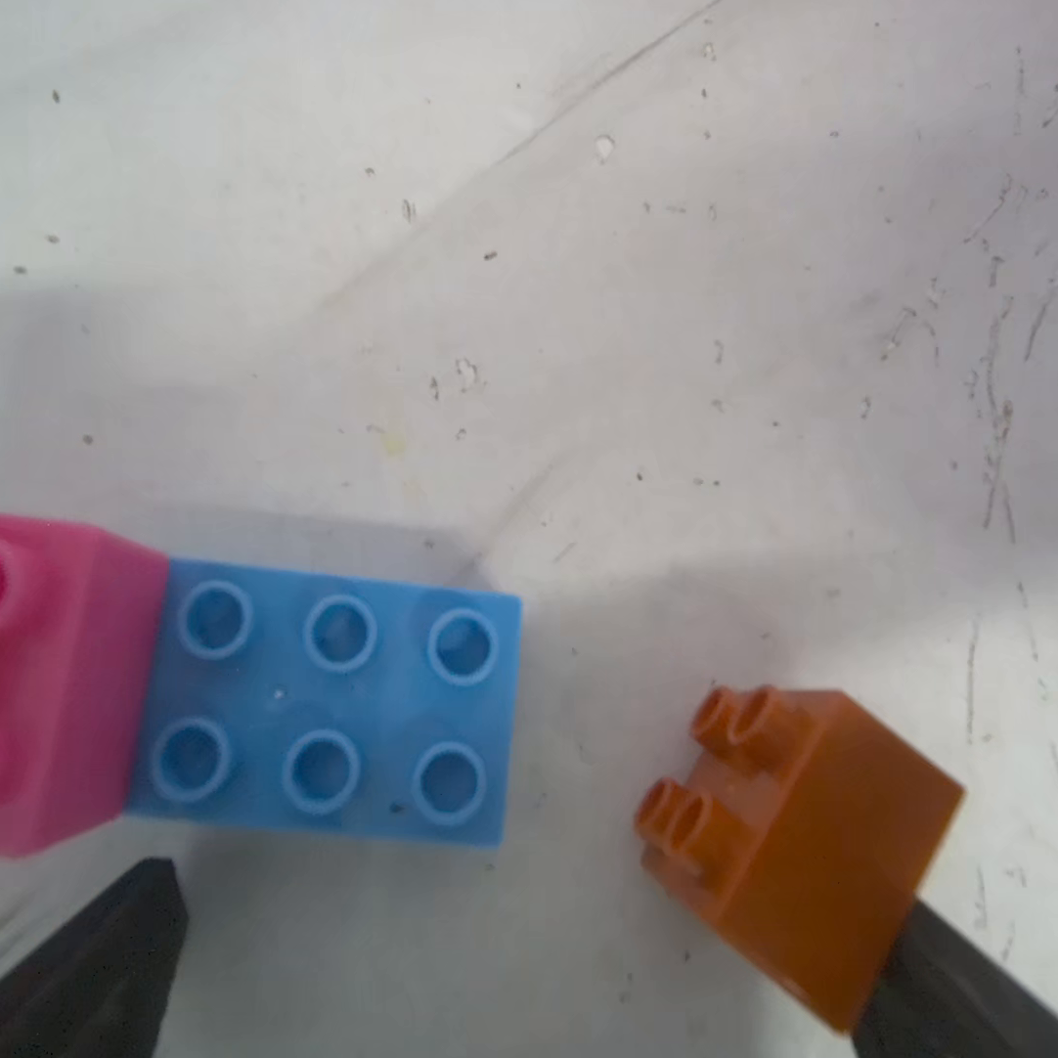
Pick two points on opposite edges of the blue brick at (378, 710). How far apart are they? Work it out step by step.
Physical span: about 4.7 cm
Edge pixels: (149, 685), (511, 726)
Apparent span = sqrt((511 - 149)^2 + (726 - 685)^2) = 364 px
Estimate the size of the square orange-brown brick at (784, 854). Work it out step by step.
Physical span: about 3.1 cm
Edge pixels: (720, 935), (886, 727)
Apparent span = sqrt((886 - 720)^2 + (935 - 727)^2) = 266 px
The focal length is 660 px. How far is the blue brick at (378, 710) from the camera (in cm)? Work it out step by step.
Distance = focal length * physical span / apparent span = 660 * 4.7 / 364 = 8.5 cm
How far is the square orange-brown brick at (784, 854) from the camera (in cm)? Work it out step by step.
Distance = focal length * physical span / apparent span = 660 * 3.1 / 266 = 7.7 cm
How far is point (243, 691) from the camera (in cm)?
8.6
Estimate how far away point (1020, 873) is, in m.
0.11
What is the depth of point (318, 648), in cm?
8.5
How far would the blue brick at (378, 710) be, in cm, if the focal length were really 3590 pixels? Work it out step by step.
Distance = focal length * physical span / apparent span = 3590 * 4.7 / 364 = 46.4 cm
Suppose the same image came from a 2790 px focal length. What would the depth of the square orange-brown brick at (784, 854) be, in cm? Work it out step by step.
Distance = focal length * physical span / apparent span = 2790 * 3.1 / 266 = 32.5 cm
